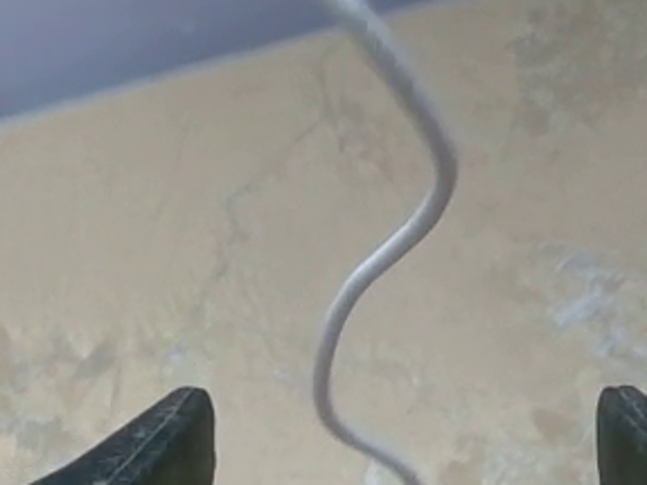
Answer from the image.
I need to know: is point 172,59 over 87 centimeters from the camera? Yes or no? no
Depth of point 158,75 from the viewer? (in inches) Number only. 23.3
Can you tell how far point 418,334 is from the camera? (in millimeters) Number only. 375
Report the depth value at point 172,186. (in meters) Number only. 0.470
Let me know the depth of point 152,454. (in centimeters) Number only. 11.4
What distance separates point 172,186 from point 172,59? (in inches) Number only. 5.7
